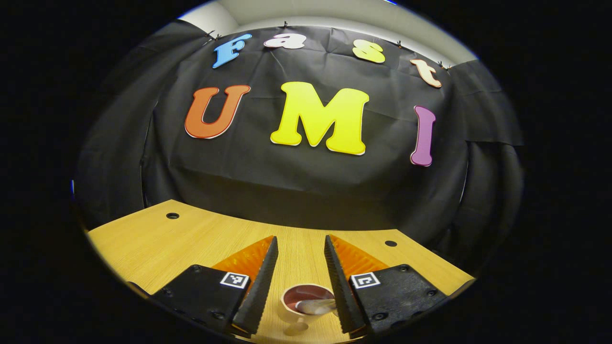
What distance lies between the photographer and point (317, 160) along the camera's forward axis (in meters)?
0.525

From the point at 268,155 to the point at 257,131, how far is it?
0.352 ft

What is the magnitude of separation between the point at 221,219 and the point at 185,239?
19.4 cm

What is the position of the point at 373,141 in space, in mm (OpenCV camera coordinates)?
(264, -146, 525)

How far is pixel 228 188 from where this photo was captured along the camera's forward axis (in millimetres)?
516

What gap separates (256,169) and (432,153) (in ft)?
2.467

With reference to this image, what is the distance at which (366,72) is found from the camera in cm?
49.7

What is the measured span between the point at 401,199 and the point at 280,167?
0.520m

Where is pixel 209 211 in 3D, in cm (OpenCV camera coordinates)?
(-37.2, 16.3, 50.3)

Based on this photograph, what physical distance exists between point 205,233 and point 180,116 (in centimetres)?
56.0

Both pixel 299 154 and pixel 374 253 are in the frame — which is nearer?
pixel 374 253

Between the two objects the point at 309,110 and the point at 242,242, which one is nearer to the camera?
the point at 242,242

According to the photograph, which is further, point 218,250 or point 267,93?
point 267,93

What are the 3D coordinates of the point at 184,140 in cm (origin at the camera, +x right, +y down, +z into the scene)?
(-49.5, -16.4, 47.3)

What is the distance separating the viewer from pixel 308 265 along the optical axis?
310mm

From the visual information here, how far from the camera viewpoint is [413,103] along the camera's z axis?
520 mm

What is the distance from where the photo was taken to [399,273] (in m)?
0.055

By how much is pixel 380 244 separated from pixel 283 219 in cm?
37.4

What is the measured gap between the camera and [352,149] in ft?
1.717

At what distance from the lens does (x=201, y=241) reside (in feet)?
0.998

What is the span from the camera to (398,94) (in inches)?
20.16
